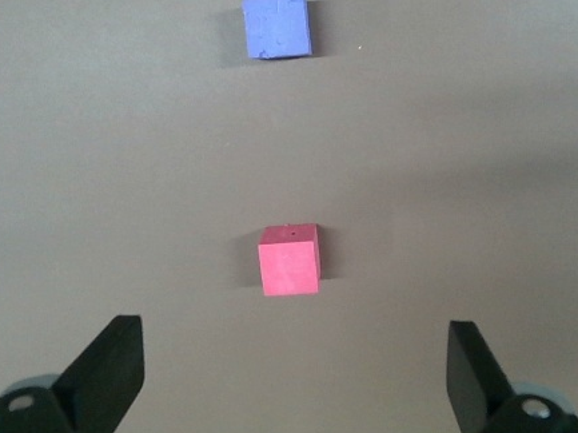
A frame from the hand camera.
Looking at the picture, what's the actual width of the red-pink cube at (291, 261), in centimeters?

6.4 cm.

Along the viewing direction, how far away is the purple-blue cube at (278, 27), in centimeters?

51.0 cm.

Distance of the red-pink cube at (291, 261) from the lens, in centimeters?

55.2 cm.

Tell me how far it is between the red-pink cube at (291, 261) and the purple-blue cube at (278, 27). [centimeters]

24.3 cm.

